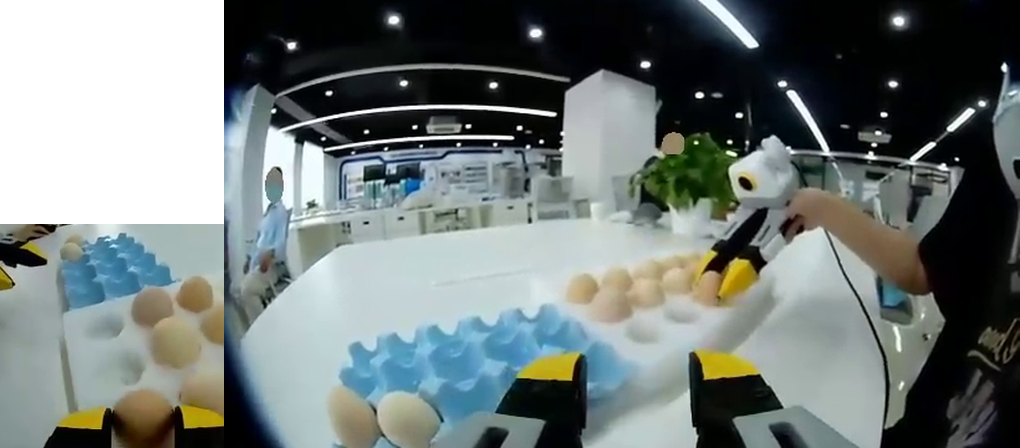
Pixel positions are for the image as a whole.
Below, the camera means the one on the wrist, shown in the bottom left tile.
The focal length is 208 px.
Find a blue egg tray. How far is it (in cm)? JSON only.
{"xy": [110, 275], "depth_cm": 28.9}
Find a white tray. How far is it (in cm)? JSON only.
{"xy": [95, 362], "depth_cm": 16.9}
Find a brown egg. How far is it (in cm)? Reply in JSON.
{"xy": [142, 419], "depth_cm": 9.7}
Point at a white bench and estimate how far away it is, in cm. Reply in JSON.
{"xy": [11, 392], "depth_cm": 17.4}
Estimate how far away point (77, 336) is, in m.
0.194
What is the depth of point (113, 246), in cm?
34.6
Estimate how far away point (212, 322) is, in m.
0.180
